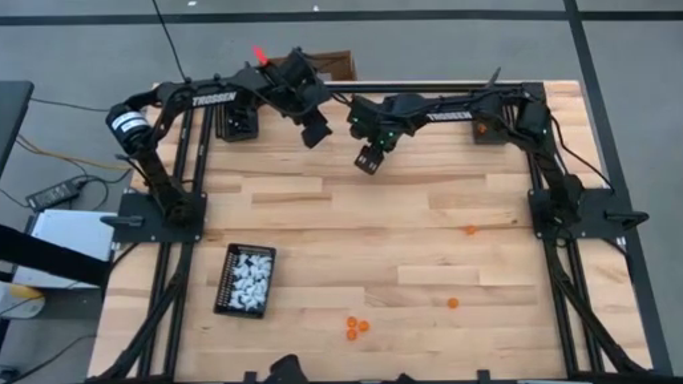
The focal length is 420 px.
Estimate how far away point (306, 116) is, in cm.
97.3
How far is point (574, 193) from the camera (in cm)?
90.2
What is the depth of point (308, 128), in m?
0.952
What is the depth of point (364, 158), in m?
1.001
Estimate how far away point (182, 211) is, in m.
0.938
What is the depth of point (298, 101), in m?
0.940
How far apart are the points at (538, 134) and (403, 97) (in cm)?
27.4
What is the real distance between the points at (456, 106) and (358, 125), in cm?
28.5
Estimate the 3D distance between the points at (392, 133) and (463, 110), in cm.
19.4
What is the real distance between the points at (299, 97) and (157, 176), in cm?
33.2
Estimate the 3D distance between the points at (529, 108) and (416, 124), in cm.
21.6
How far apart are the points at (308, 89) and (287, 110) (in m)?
0.071
